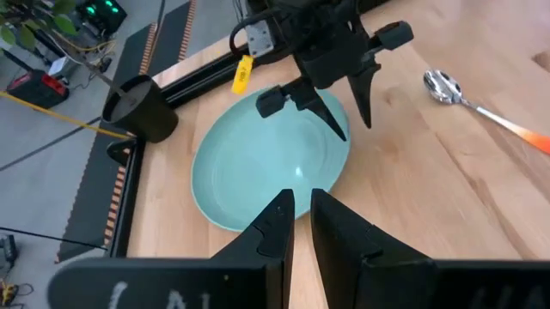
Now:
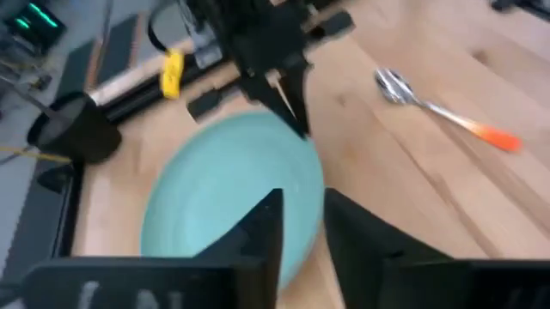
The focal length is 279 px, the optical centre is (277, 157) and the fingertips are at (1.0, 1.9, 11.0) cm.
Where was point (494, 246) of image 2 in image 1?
[531, 252]
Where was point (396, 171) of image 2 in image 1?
[436, 169]
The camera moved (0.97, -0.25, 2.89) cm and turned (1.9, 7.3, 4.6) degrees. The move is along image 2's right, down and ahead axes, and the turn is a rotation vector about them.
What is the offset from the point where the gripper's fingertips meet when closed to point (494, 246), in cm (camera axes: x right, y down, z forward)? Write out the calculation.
Match in image 1: (531, 252)
Lens distortion: small
Without the rotation = (531, 252) rotated by (-1.9, -7.3, -4.6) degrees = (481, 235)
Disparity in x = 481 − 494 = -13 px
Pixels from centre = 481 − 277 = 204 px
Depth = (focal length × move right − pixels from centre × move ahead) / disparity = (279 × 0.97 − 204 × 2.89) / (-13) = (270.63 − 589.56) / (-13) = -318.93 / (-13) = 24.5 cm
Right of the camera ≈ 19.3 cm
Down from the camera ≈ 8.0 cm
From the fingertips = (right, down, depth) − fingertips = (19.3, 8.0, 24.5) − (1.0, 1.9, 11.0) = (18.3, 6.1, 13.5) cm
Between the fingers? no
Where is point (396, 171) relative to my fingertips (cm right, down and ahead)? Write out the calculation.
Match in image 1: (436, 169)
Lens distortion: small
Without the rotation = (436, 169) rotated by (-1.9, -7.3, -4.6) degrees = (393, 167)
Disparity in y = 167 − 171 = -4 px, too small to triangulate
Depth by eye ≈ 30.5 cm
Right of the camera = (x − centre x) × depth / focal length = (396 − 277) × 30.5 / 279 = 13.0 cm
Down from the camera = (y − centre y) × depth / focal length = (171 − 157) × 30.5 / 279 = 1.5 cm
From the fingertips = (right, down, depth) − fingertips = (13.0, 1.5, 30.5) − (1.0, 1.9, 11.0) = (12.0, -0.4, 19.5) cm
Between the fingers? no
